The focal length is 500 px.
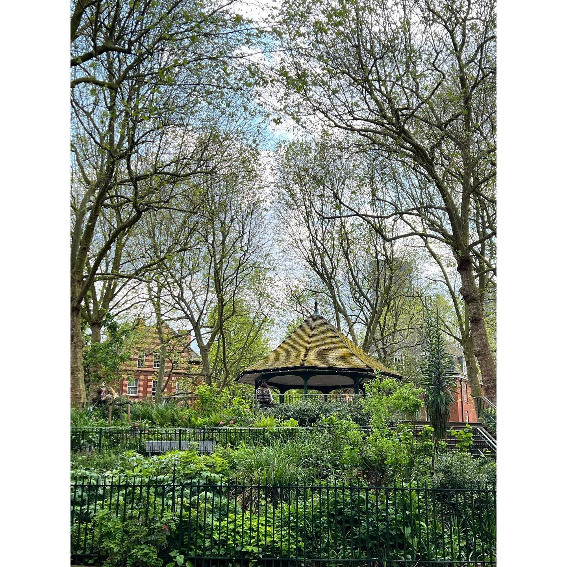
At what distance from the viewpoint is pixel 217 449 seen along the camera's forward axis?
10508mm

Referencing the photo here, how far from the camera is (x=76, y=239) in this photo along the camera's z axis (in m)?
14.5

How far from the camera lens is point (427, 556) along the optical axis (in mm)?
6648

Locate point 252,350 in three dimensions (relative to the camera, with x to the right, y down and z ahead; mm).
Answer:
(-1956, 4302, 31781)

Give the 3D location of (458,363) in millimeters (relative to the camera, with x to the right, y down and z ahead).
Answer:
(12584, 5733, 35656)

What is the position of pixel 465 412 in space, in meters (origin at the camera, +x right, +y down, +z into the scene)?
(12.47, 8.81, 33.97)

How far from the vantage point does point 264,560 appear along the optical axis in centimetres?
679

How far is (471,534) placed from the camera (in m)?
7.43

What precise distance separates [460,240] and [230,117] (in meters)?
8.07

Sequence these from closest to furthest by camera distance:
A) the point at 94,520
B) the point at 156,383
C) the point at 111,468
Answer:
the point at 94,520, the point at 111,468, the point at 156,383

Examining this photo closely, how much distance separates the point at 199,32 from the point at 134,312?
59.8ft

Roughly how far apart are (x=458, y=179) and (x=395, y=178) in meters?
5.49

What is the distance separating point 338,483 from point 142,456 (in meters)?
3.54

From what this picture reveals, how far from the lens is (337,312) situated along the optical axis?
2611cm

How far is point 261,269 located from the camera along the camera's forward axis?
2659 cm

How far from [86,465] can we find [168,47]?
9.40 m

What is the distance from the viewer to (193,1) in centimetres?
1080

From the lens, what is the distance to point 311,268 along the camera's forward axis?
87.1 ft

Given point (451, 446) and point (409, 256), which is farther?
point (409, 256)

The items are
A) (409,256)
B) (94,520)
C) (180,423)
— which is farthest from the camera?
(409,256)

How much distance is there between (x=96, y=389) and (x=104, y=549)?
11.5 metres

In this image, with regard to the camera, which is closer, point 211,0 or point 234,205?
point 211,0

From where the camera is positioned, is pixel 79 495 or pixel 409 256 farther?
pixel 409 256
